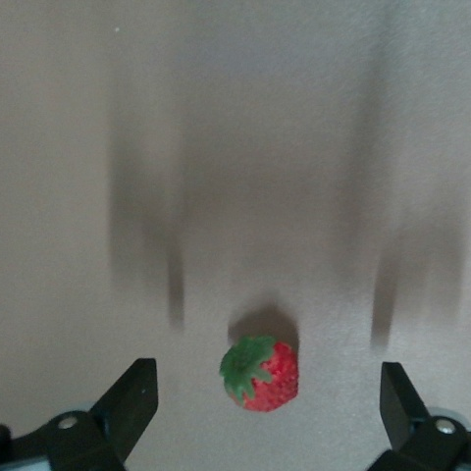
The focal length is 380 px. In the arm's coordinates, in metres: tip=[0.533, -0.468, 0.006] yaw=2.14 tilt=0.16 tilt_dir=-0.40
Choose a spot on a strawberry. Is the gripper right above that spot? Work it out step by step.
Strawberry: at (259, 373)
Spot straight below the gripper: (269, 383)
Error right in the image ≈ -0.001 m
Error up in the image ≈ 0.012 m
Image right, in the arm's axes = (cos(yaw), sin(yaw)) = (cos(2.14), sin(2.14)) = (-0.539, 0.842)
Image up, in the arm's axes = (-sin(yaw), cos(yaw)) = (-0.842, -0.539)
Move = error right × image right + error up × image up = -0.001 × (-0.539, 0.842) + 0.012 × (-0.842, -0.539) = (-0.010, -0.007) m
Target = tip + move = (0.533, -0.468) + (-0.010, -0.007) = (0.523, -0.475) m
Distance to move = √((-0.010)² + (-0.007)²) = 0.012 m
Lined up (within 0.02 m)? 0.012 < 0.02, so yes
